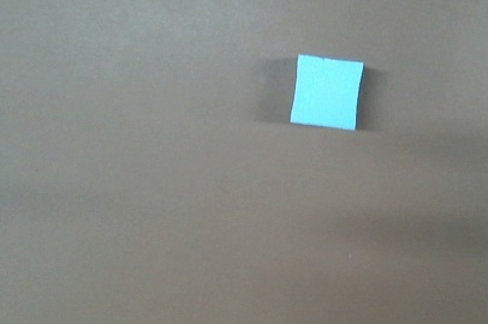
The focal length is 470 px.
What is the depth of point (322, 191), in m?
0.498
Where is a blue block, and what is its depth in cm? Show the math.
Position in the image: (327, 82)
Edge pixels: (323, 125), (330, 59)
Apparent span = sqrt((330 - 323)**2 + (125 - 59)**2) = 66 px
True span ~ 5.9 cm
Distance from the camera = focal length * true span / apparent span = 470 * 5.9 / 66 = 42.0 cm
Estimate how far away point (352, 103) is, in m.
0.424
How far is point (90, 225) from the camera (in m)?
0.515
